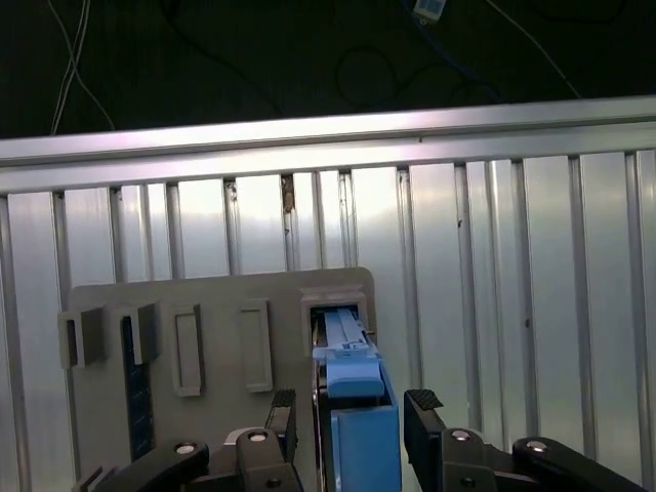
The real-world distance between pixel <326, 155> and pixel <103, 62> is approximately 112.5 cm.
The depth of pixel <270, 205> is 28.1 cm.
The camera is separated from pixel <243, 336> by 26.7 cm.
